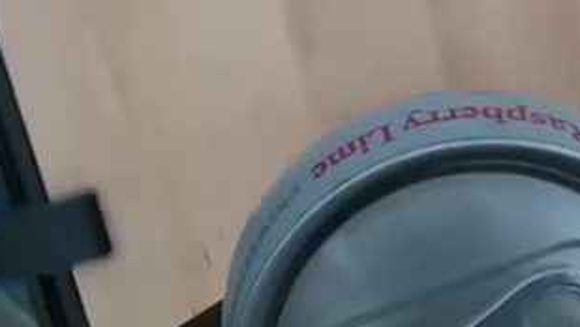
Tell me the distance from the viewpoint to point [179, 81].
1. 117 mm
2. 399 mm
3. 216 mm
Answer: 3
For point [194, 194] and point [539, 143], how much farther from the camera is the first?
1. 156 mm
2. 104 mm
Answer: 1
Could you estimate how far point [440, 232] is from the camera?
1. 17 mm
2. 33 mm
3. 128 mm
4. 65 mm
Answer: 4
